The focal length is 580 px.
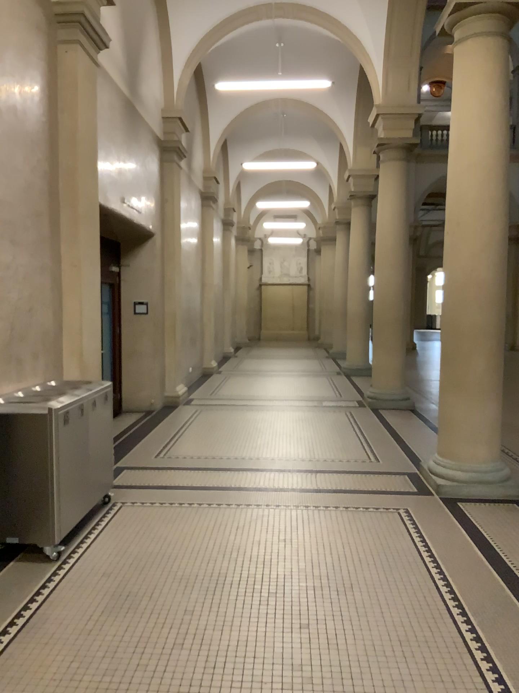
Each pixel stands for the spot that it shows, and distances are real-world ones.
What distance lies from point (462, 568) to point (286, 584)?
112 centimetres

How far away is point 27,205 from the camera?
442 centimetres

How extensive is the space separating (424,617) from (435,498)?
1.87 metres

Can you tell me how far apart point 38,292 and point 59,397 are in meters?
1.07

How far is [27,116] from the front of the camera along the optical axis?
4375 mm

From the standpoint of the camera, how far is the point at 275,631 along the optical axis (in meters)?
2.93

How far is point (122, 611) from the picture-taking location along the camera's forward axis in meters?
3.09

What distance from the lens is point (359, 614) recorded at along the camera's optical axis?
3068mm

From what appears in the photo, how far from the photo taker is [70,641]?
2828 mm

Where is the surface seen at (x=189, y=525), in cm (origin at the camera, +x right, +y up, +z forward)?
(-51, -136, 423)

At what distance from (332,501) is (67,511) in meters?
2.08

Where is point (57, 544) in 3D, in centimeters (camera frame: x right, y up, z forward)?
(-131, -133, 376)

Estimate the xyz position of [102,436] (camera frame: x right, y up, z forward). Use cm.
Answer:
(-128, -80, 477)

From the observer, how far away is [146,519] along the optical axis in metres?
4.34

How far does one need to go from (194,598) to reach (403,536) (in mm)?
1597

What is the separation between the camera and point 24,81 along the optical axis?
170 inches

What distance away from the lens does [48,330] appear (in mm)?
4777
